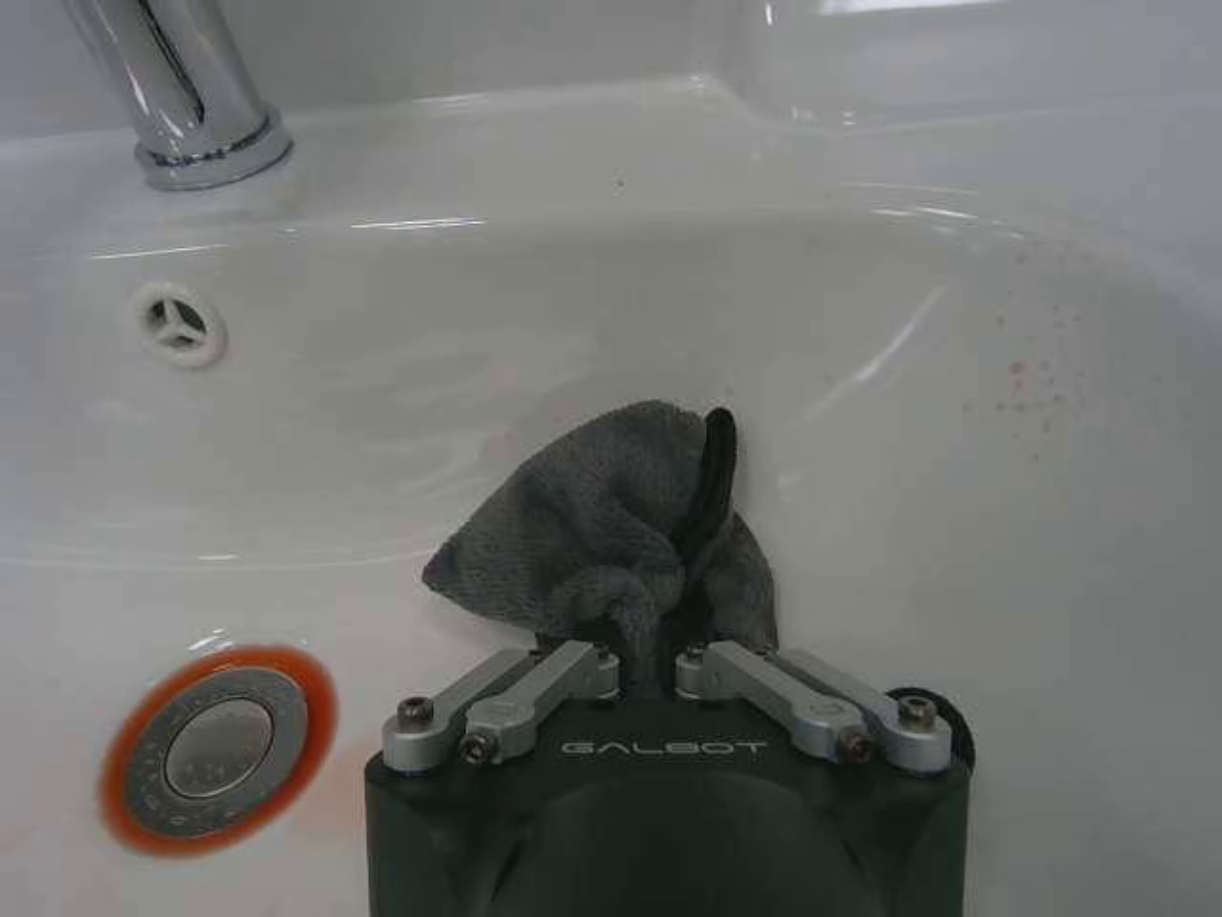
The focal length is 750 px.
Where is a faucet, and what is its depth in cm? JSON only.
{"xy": [182, 86], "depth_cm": 22.7}
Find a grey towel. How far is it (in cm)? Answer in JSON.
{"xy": [611, 537], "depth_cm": 20.6}
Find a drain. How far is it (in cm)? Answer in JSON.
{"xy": [216, 747], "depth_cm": 24.1}
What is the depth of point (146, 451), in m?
0.26
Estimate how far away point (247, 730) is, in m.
0.24
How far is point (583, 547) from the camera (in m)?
0.21
